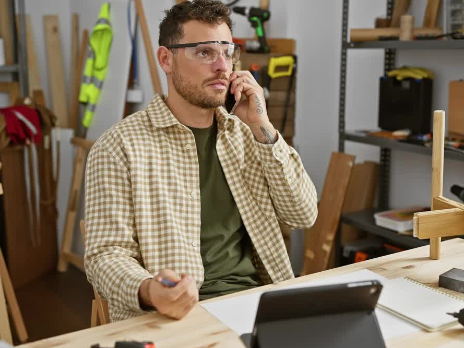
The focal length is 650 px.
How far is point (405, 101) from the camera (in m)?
3.309
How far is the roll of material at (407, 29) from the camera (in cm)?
308.2
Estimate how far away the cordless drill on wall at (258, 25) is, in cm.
359.6
